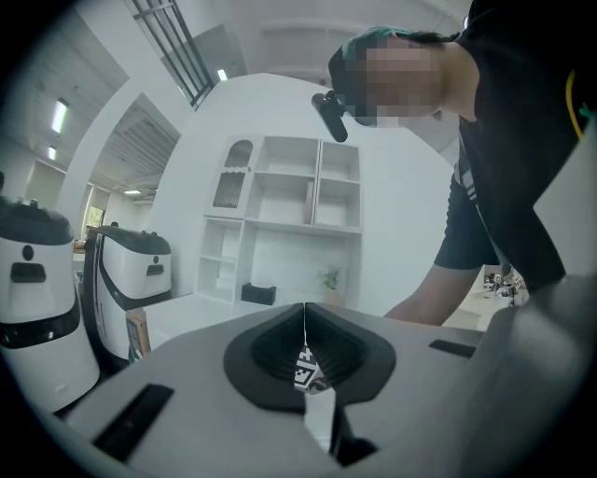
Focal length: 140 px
Between the surface at (385, 251) and the surface at (247, 241), what's the distance? I need it in cm.

101.9

How far back from the lens is the surface at (178, 252)? I need it in cm.

102.1

Please determine how far apart the surface at (178, 252) and the surface at (200, 224) are. I need it in cm.

33.5

